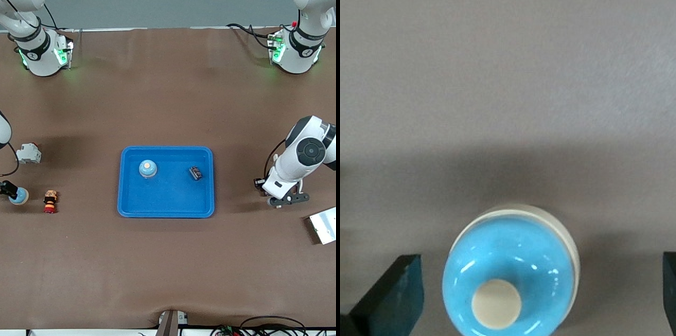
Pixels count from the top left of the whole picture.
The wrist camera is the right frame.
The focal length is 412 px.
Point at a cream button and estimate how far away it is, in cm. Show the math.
Location: (512, 292)
Endpoints: (479, 286), (514, 322)
Size in the image = sqrt((514 - 479)**2 + (322 - 286)**2) = 50 px
Physical size ~ 2.0 cm
Distance from the camera = focal length * physical size / size in the image = 412 * 2.0 / 50 = 16.5 cm
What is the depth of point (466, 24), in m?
0.208
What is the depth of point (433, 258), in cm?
20.7
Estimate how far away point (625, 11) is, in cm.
20.4
